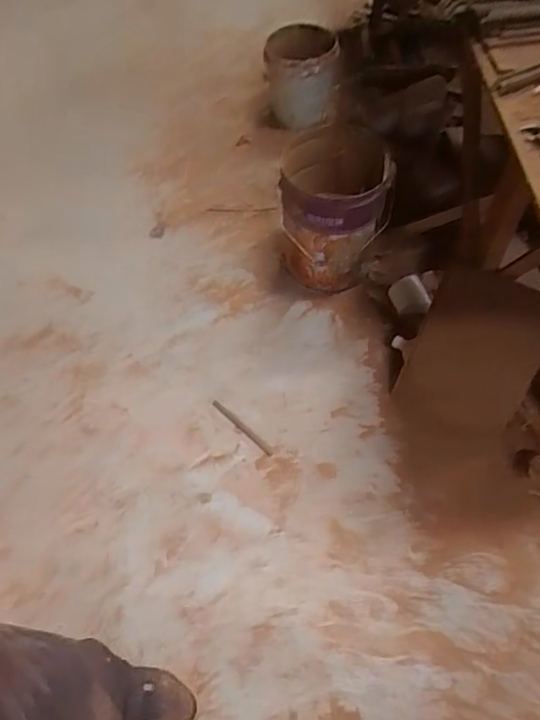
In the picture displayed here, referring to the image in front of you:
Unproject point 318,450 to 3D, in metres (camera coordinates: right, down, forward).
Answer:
(0.122, 0.228, 1.304)

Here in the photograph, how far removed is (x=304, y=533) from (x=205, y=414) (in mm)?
392

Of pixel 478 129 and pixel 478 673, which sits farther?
pixel 478 129

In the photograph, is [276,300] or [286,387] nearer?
[286,387]

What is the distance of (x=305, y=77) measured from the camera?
1840mm

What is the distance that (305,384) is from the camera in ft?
4.595

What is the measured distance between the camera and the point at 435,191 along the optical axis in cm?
160.3

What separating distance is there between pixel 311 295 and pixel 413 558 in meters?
0.768

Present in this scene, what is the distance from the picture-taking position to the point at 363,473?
127.0 centimetres

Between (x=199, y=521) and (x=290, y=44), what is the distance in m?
1.557

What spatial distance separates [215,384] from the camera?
1.393 m

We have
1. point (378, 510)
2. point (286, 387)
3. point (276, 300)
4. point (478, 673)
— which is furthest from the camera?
point (276, 300)

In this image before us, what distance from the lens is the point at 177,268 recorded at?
5.283ft

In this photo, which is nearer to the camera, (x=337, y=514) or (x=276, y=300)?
(x=337, y=514)

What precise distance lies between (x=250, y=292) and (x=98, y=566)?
2.756ft

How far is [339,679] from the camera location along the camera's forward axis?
104.4 cm

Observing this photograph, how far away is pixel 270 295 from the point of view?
60.76 inches

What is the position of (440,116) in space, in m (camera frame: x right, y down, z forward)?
(0.626, -0.894, 1.895)

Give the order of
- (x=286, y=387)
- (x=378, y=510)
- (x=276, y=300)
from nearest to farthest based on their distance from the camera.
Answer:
1. (x=378, y=510)
2. (x=286, y=387)
3. (x=276, y=300)

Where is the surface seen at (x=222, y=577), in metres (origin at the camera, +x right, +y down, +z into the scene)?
(-0.107, 0.490, 1.164)

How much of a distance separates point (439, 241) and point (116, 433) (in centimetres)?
110.2

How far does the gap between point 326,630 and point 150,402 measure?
700mm

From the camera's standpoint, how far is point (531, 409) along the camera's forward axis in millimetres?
1251
